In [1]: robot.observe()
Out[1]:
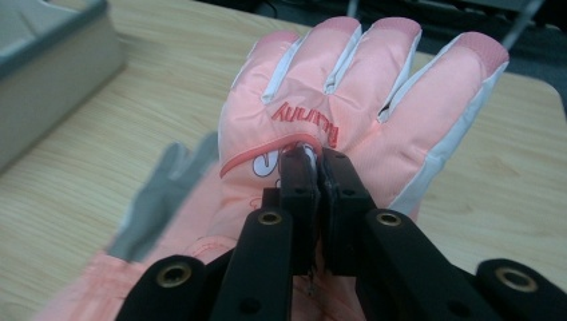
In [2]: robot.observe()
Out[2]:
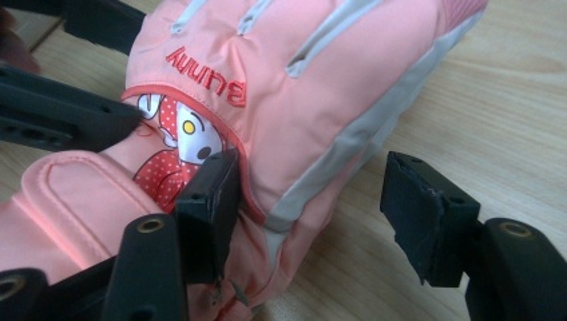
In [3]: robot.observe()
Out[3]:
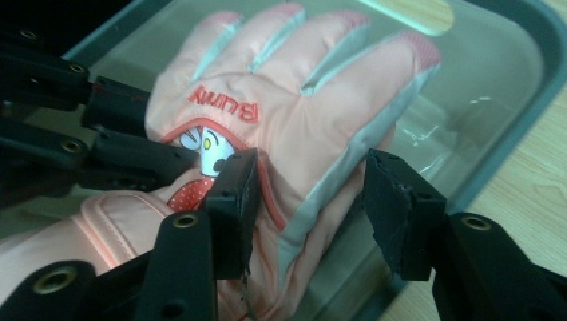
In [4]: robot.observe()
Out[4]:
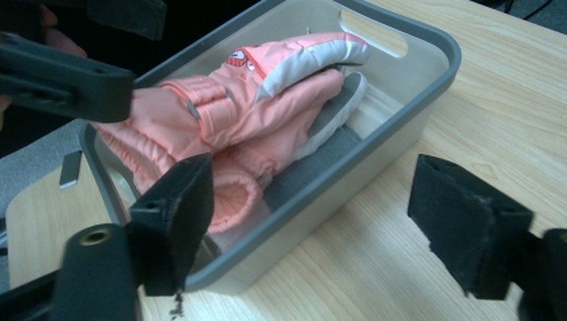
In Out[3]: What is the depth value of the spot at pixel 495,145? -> around 11.0 centimeters
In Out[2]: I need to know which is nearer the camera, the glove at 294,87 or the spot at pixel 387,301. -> the glove at 294,87
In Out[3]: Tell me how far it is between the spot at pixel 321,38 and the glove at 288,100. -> around 2.9 centimeters
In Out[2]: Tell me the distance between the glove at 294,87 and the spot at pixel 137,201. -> around 5.8 centimeters
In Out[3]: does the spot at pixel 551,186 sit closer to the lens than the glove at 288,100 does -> nope
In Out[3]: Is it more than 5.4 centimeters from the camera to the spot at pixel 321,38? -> yep
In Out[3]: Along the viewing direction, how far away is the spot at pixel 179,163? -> around 10.2 centimeters
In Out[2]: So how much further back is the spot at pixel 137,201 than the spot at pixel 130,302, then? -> around 3.2 centimeters
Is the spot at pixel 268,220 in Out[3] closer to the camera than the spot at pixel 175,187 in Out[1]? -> yep
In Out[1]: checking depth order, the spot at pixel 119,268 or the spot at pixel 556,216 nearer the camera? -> the spot at pixel 119,268
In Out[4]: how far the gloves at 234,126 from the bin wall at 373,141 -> around 8.6 centimeters
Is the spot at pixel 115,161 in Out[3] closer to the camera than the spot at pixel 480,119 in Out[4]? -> yep
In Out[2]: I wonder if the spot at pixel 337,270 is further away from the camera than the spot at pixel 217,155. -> yep
